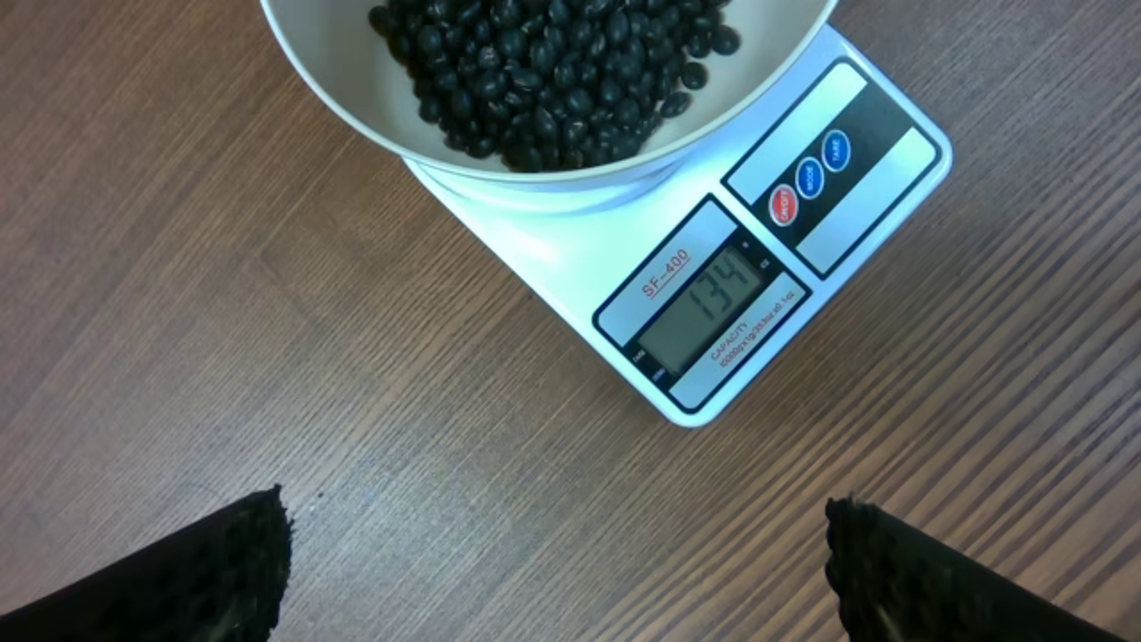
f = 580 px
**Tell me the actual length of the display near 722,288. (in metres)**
~0.051 m.

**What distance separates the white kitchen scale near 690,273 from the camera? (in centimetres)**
~22.3 cm.

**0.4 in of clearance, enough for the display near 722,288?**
No.

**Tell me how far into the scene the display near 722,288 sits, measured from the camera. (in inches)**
~8.8 in.

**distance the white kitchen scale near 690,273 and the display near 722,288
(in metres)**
~0.014 m.

